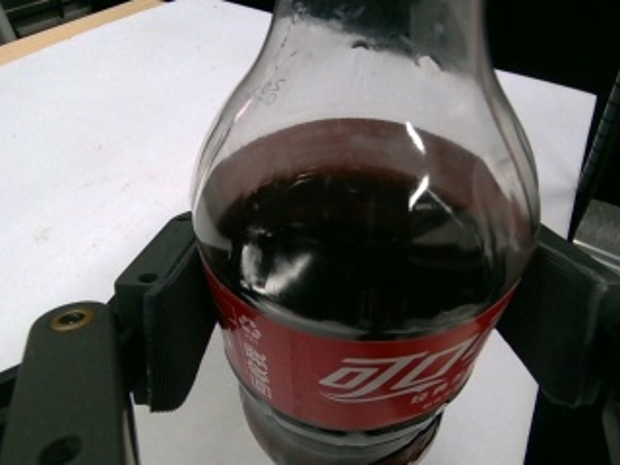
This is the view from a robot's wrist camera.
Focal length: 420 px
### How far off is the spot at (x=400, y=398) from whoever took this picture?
About 7.8 cm.

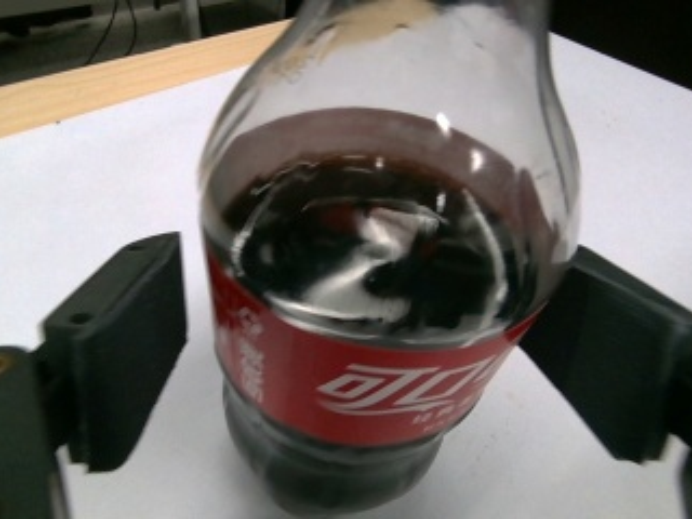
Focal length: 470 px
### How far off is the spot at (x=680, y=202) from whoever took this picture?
About 26.7 cm.

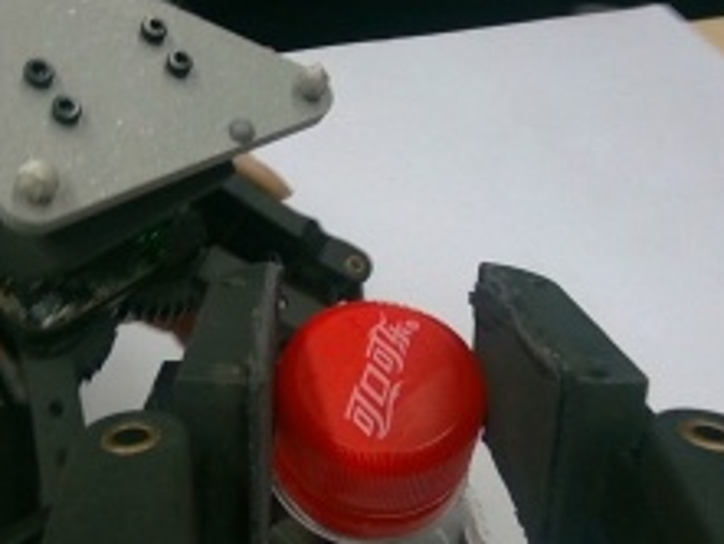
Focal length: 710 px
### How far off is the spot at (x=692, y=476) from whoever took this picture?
About 6.7 cm.

